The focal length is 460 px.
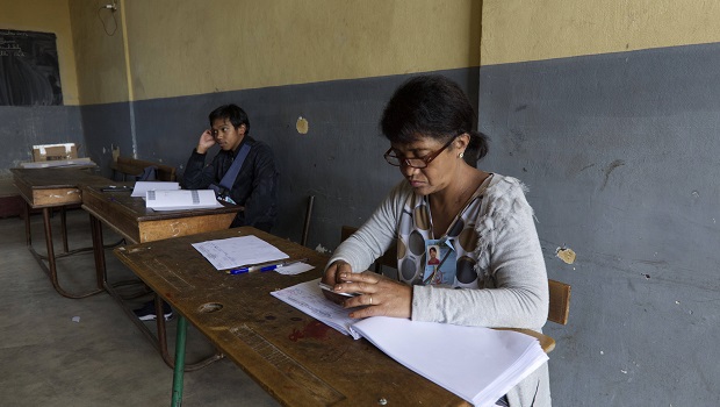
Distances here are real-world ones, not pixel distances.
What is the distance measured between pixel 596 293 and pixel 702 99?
2.25ft

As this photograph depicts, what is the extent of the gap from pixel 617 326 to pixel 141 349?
231 centimetres

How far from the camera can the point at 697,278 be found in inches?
53.3

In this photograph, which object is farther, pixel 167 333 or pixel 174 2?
pixel 174 2

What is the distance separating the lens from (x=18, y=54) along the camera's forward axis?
643 cm

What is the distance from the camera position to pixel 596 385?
165 centimetres

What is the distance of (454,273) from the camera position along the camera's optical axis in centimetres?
120

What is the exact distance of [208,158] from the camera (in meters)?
3.90

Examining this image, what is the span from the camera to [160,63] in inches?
180

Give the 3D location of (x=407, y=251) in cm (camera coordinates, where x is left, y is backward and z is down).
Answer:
(-14, -132, 14)

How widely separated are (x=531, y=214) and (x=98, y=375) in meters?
2.21

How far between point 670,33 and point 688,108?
8.7 inches

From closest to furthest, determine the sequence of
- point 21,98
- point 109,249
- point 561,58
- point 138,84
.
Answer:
point 561,58, point 109,249, point 138,84, point 21,98

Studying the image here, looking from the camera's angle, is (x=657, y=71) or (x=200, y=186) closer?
(x=657, y=71)

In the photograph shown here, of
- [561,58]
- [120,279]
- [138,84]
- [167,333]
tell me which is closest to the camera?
[561,58]

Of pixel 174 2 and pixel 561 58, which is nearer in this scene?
pixel 561 58

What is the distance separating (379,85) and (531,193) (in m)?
0.98

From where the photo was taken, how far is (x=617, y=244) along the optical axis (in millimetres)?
1499

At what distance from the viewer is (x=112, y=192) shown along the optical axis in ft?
8.96

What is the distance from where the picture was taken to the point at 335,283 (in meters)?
1.15

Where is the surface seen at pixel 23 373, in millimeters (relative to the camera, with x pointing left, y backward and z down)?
(1675, -2291, 848)

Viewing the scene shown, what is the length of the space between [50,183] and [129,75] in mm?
2483

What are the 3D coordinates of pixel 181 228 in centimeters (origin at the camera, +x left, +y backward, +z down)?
(84, -218, 12)
